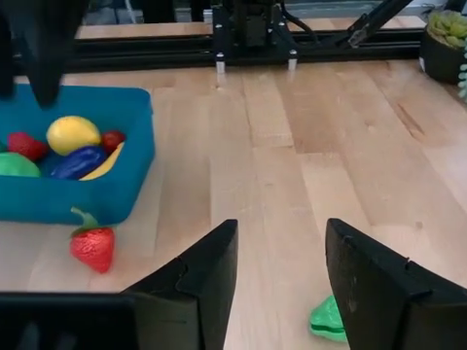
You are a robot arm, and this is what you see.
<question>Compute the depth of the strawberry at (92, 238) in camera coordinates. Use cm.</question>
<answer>23.2 cm</answer>
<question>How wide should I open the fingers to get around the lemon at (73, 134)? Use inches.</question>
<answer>1.8 in</answer>
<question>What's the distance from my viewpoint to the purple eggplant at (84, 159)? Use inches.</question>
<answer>11.2 in</answer>
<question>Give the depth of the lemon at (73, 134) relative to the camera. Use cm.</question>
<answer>30.0 cm</answer>
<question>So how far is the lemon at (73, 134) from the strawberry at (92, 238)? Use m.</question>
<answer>0.123 m</answer>
